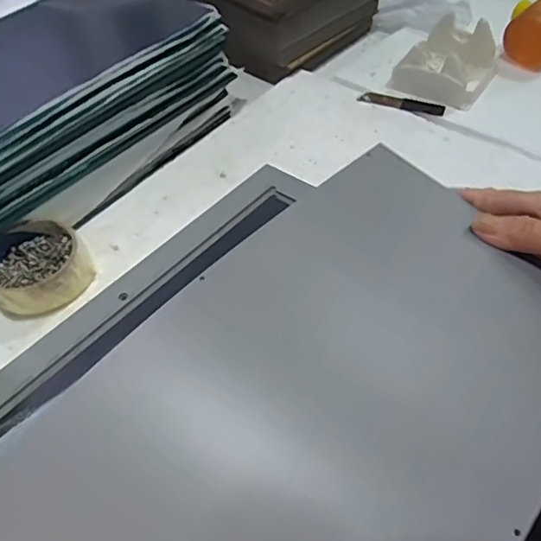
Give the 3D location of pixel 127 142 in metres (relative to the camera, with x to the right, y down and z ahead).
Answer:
(-0.147, -0.132, 0.577)

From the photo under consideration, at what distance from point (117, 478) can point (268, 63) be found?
561 mm

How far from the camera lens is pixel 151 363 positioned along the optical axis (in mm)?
415

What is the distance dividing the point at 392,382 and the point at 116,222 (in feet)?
1.070

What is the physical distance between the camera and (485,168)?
1.987 ft

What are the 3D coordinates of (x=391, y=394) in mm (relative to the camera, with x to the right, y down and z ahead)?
(90, 92, 394)

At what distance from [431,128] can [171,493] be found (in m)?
0.487

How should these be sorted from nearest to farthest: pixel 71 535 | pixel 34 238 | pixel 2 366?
pixel 71 535 < pixel 2 366 < pixel 34 238

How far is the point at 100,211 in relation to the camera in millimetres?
580

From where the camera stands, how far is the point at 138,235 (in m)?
0.545

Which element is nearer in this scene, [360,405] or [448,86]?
[360,405]

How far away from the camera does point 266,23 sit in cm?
69.4

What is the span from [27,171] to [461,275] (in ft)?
1.253

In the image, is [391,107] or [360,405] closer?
[360,405]

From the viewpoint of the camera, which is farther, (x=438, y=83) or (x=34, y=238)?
(x=438, y=83)

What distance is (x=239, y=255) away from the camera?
407 mm

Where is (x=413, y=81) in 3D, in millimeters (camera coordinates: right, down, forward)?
(175, -230, 664)

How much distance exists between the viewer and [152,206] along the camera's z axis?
1.877 ft

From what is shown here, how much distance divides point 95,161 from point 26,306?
16.6 cm

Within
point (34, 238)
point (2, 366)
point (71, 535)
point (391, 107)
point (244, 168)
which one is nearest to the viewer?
point (71, 535)

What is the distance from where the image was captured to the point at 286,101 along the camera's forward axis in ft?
2.263

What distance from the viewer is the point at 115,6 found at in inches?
25.80

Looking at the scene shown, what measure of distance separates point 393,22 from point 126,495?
0.760 meters
